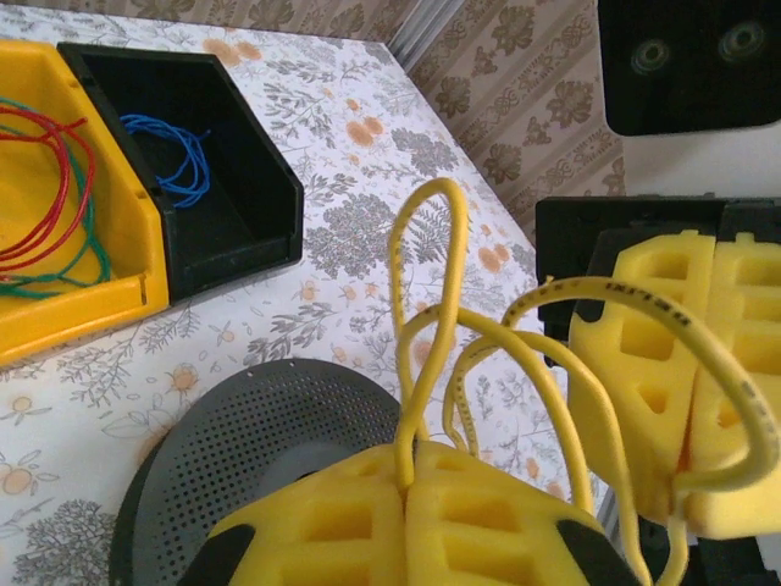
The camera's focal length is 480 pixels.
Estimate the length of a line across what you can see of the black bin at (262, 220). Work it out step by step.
Physical size ≈ 18.2 cm
Edges: (151, 51), (250, 274)
Apparent size = sqrt((250 - 151)^2 + (274 - 51)^2) = 244 px
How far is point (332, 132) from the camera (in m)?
0.577
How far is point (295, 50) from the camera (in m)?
0.615
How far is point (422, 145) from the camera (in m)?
0.691
